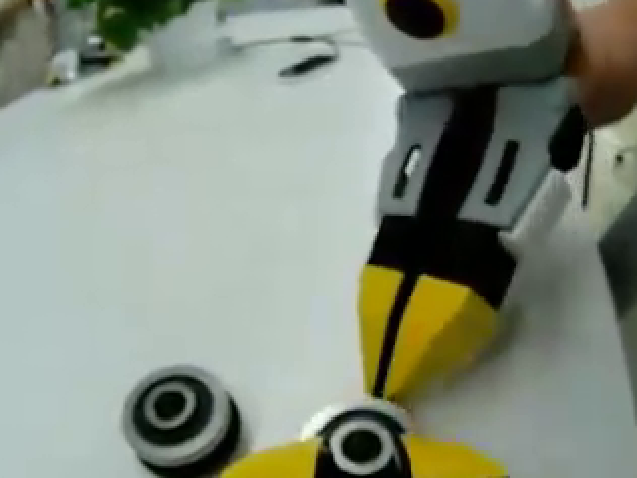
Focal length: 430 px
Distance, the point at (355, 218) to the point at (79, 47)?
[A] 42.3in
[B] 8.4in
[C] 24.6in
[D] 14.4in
A

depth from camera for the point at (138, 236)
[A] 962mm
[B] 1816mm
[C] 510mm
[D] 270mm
D

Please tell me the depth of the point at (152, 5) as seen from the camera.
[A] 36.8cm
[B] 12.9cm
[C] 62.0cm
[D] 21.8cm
C

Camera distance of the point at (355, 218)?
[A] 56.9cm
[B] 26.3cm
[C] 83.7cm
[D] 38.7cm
B

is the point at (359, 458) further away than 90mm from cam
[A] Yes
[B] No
A

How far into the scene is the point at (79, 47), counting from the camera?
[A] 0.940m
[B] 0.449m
A

